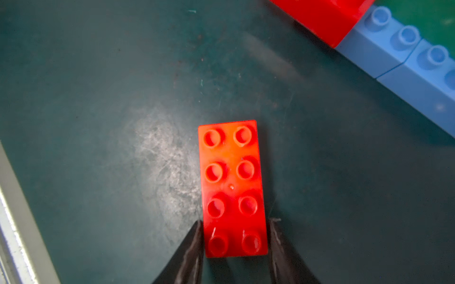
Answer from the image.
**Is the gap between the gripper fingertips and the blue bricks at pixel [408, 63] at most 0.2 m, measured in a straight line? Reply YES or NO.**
YES.

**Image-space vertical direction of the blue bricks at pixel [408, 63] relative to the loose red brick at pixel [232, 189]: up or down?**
Up.

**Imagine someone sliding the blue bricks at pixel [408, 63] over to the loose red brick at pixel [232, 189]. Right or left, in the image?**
Left.

